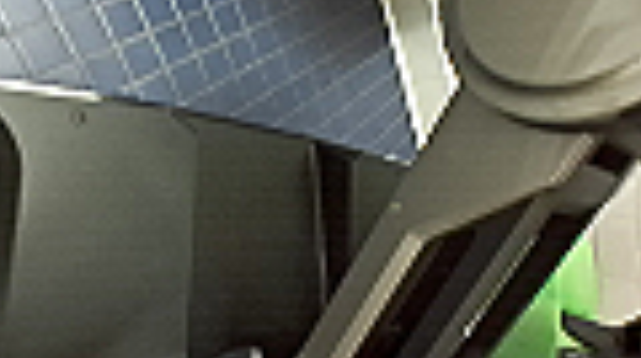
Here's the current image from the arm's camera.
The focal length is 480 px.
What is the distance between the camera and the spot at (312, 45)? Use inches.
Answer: That's 33.2in.
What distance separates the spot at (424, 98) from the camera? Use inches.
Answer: It's about 41.9in away.
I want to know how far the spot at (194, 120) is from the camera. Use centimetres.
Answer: 43.5cm or so.
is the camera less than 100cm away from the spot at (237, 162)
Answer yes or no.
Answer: yes
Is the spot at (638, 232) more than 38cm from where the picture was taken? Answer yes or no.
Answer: yes
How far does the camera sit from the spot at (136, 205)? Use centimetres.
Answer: Its depth is about 33.3cm.
